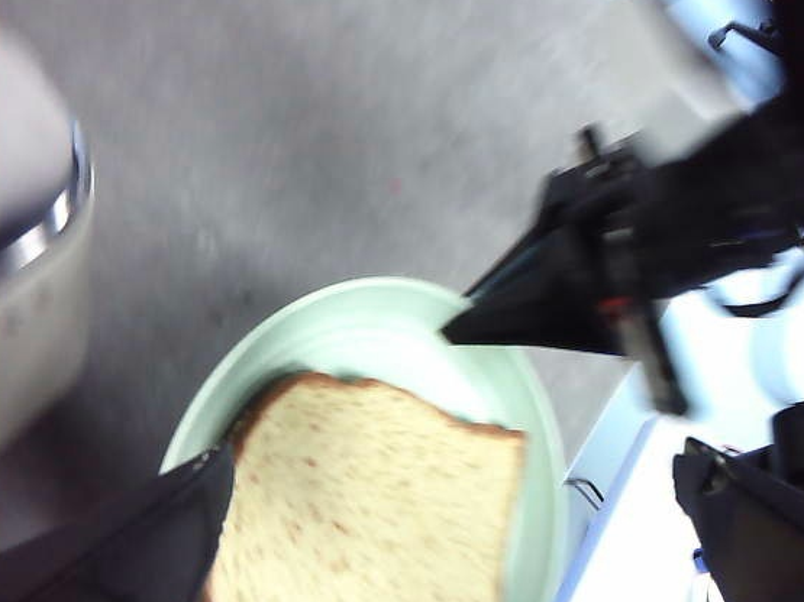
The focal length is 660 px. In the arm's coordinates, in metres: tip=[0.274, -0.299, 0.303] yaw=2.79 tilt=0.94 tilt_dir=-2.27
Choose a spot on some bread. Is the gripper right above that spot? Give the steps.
Bread: at (368, 531)
Where the gripper would land: (302, 568)
Offset right in the image ≈ 0.024 m
Offset up in the image ≈ 0.015 m
Image right, in the arm's axes = (cos(yaw), sin(yaw)) = (cos(2.79), sin(2.79)) = (-0.939, 0.344)
Image up, in the arm's axes = (-sin(yaw), cos(yaw)) = (-0.344, -0.939)
Move = offset right * image right + offset up * image up = 0.024 * (-0.939, 0.344) + 0.015 * (-0.344, -0.939) = (-0.028, -0.006) m
Goal = tip + move = (0.274, -0.299) + (-0.028, -0.006) = (0.246, -0.305) m
Distance to move = sqrt((-0.028)^2 + (-0.006)^2) = 0.029 m
Lined up (within 0.02 m)? 0.029 >= 0.02, so no
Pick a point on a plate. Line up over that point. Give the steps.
Plate: at (348, 307)
Where the gripper would land: (302, 568)
Offset right in the image ≈ 0.003 m
Offset up in the image ≈ 0.101 m
Image right, in the arm's axes = (cos(yaw), sin(yaw)) = (cos(2.79), sin(2.79)) = (-0.939, 0.344)
Image up, in the arm's axes = (-sin(yaw), cos(yaw)) = (-0.344, -0.939)
Move = offset right * image right + offset up * image up = 0.003 * (-0.939, 0.344) + 0.101 * (-0.344, -0.939) = (-0.038, -0.094) m
Goal = tip + move = (0.274, -0.299) + (-0.038, -0.094) = (0.236, -0.393) m
Distance to move = sqrt((-0.038)^2 + (-0.094)^2) = 0.101 m
Already lined up (within 0.02 m)? 0.101 >= 0.02, so no
